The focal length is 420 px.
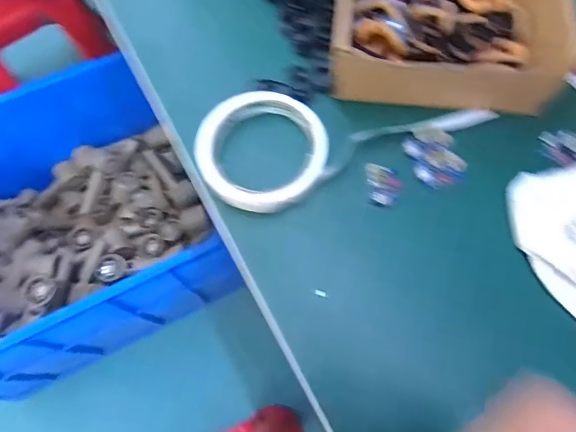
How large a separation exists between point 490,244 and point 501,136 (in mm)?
83

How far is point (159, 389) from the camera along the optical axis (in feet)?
3.413

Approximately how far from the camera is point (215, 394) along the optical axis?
99.8 cm

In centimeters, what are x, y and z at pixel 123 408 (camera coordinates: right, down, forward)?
(-40.2, 46.6, 107.1)

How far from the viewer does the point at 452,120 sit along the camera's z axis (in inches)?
12.39

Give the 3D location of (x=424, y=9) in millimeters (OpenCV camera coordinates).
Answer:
(112, -169, 328)

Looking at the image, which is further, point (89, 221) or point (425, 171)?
point (89, 221)

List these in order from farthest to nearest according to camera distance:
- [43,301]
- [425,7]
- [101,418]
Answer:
[101,418]
[43,301]
[425,7]

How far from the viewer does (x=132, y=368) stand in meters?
1.078

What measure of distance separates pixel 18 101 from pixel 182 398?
2.498 ft

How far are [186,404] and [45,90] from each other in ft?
2.576

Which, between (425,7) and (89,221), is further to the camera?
(89,221)

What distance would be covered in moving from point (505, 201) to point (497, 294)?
6.4 centimetres

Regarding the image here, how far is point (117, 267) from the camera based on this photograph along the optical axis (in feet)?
2.976

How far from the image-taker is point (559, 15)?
0.295 meters

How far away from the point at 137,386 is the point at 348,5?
3.405ft

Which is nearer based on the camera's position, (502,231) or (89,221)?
(502,231)

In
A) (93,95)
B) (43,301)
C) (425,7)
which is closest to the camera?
(425,7)

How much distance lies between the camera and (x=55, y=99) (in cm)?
91.3

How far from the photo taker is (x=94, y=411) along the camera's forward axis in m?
1.088

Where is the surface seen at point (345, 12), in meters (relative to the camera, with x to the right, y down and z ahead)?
(0.042, -0.151, 0.295)

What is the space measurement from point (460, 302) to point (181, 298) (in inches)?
30.37

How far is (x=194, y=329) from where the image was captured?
38.96 inches
